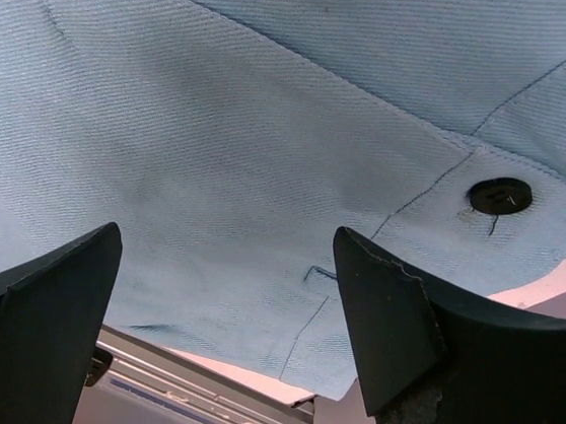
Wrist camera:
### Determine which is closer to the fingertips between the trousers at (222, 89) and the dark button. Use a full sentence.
Relative to the fingertips, the closer of the trousers and the dark button is the trousers.

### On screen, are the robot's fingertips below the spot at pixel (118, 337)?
No.

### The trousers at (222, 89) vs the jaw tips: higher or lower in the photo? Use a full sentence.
The trousers at (222, 89) is higher in the photo.

